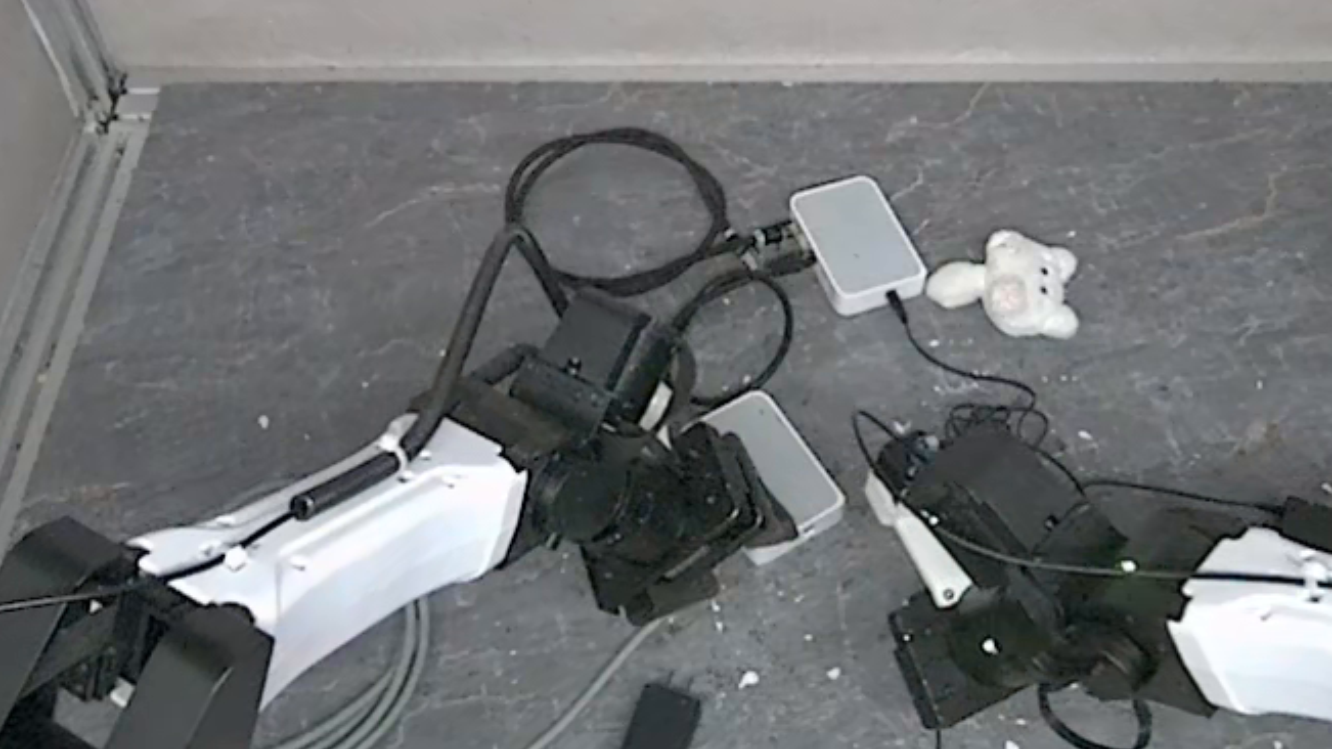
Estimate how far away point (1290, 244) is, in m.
1.130
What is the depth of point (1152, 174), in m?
1.175
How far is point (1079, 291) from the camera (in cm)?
108.7
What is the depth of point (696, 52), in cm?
126.2
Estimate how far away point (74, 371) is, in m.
1.058
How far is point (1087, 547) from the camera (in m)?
0.702
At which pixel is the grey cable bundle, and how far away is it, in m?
(420, 635), 0.913 m
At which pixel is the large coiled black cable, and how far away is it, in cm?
(565, 144), 117.3 cm
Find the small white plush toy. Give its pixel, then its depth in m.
(1017, 283), 1.052 m
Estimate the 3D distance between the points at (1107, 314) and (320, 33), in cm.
67.5
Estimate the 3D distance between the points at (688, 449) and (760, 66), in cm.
51.3
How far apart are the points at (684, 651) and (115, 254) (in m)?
0.539
